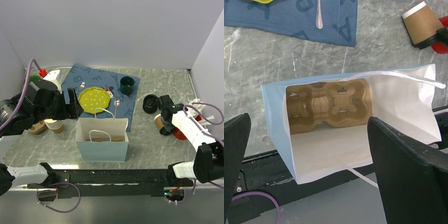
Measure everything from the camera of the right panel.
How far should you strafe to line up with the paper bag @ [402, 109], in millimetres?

145 millimetres to the right

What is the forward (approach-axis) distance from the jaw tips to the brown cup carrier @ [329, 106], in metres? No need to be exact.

0.20 metres

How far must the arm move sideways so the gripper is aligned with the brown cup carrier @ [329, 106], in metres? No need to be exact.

0.03 metres to the right

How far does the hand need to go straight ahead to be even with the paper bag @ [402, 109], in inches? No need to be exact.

5 inches

